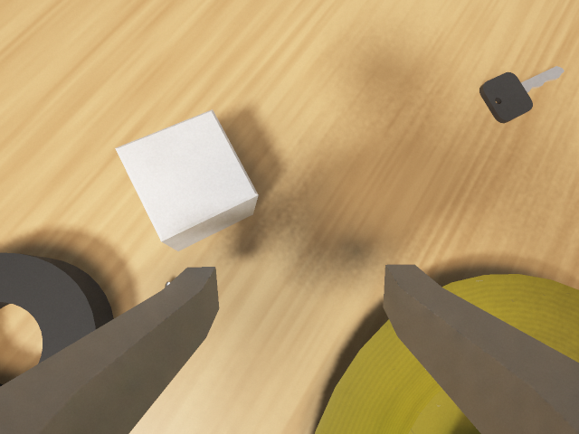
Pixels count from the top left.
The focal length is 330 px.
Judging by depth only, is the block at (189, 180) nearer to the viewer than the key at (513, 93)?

Yes.

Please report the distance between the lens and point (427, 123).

In this image, the depth of point (427, 123) is roughly 179 mm.

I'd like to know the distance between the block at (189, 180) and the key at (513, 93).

The Euclidean distance from the block at (189, 180) to the key at (513, 93) measures 186 mm.

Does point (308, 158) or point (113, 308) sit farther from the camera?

For point (308, 158) versus point (113, 308), the deeper object is point (308, 158).

